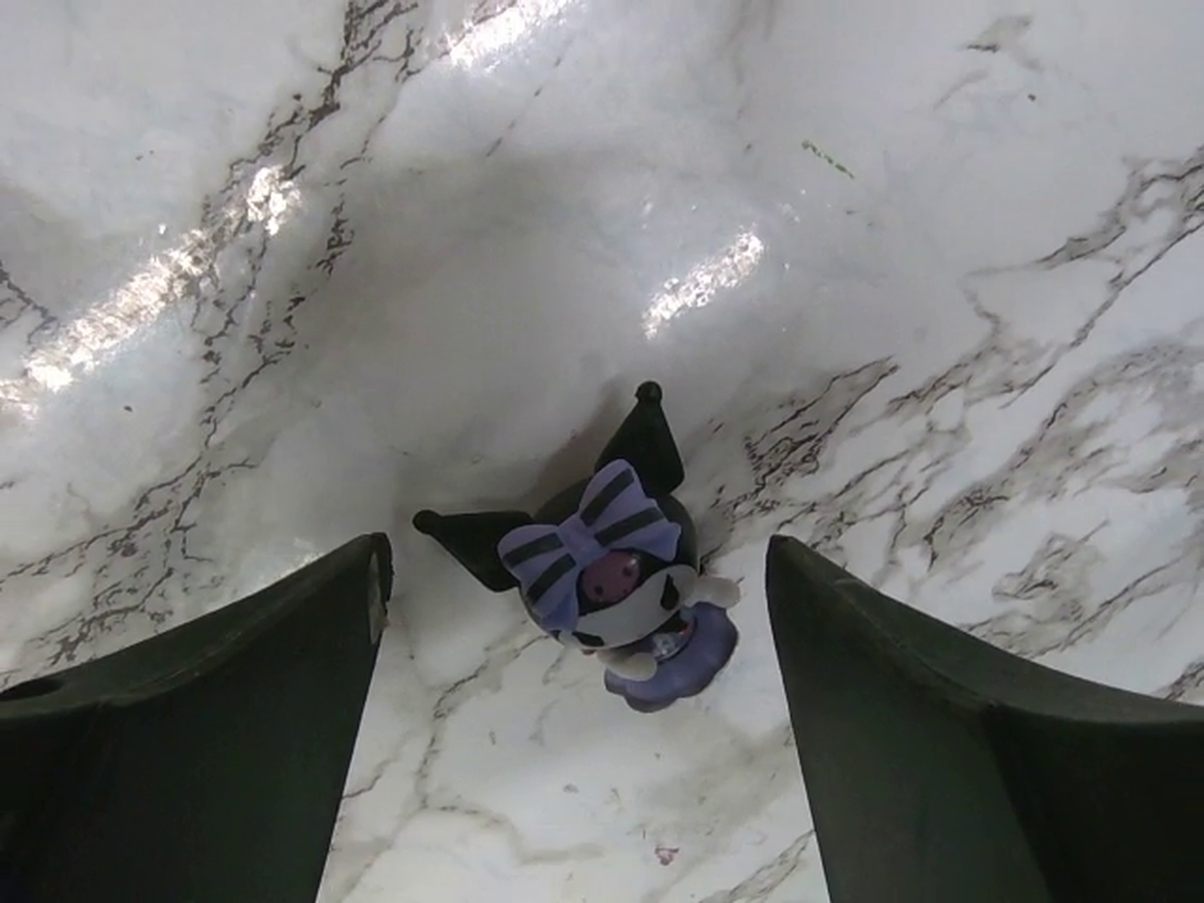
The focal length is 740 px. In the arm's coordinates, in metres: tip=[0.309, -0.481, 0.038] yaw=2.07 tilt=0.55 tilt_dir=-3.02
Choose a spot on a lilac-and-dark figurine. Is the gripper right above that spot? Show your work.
Lilac-and-dark figurine: at (604, 563)
Spot straight below the gripper: (575, 553)
Gap right in the picture: about 0.003 m
Gap up in the picture: about 0.005 m
Picture right, in the arm's axes = (cos(yaw), sin(yaw)) = (cos(2.07), sin(2.07)) = (-0.479, 0.878)
Picture up, in the arm's axes = (-sin(yaw), cos(yaw)) = (-0.878, -0.479)
Move = gap right * picture right + gap up * picture up = 0.003 * (-0.479, 0.878) + 0.005 * (-0.878, -0.479) = (-0.006, 0.000) m
Goal = tip + move = (0.309, -0.481) + (-0.006, 0.000) = (0.303, -0.481) m
Length of the move = sqrt((-0.006)^2 + 0.000^2) = 0.006 m
Lined up (within 0.02 m)? 0.006 < 0.02, so yes
